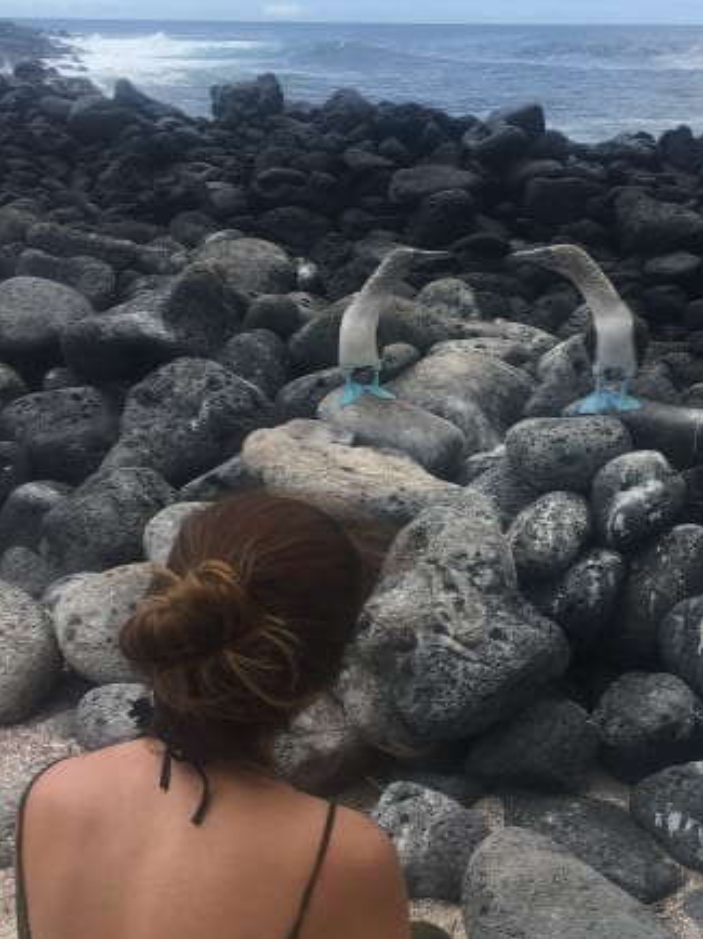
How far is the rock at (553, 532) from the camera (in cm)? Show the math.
Edges: (549, 493), (548, 581)
Physical span ≈ 31.2 cm
Span in pixels = √((549 − 548)² + (581 − 493)²) = 88 px
Focal length ≈ 1290 px
Depth = focal length × physical span ÷ span in pixels = 1290 × 31.2 ÷ 88 = 457.4 cm
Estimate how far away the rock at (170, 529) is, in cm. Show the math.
Edges: (198, 501), (151, 565)
Physical span ≈ 29.3 cm
Span in pixels = √((198 − 151)² + (565 − 501)²) = 79 px
Depth = focal length × physical span ÷ span in pixels = 1290 × 29.3 ÷ 79 = 478.4 cm
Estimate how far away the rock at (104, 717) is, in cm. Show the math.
Edges: (72, 717), (141, 717)
Physical span ≈ 21.6 cm
Span in pixels = 141 − 72 = 69 px
Depth = focal length × physical span ÷ span in pixels = 1290 × 21.6 ÷ 69 = 403.8 cm
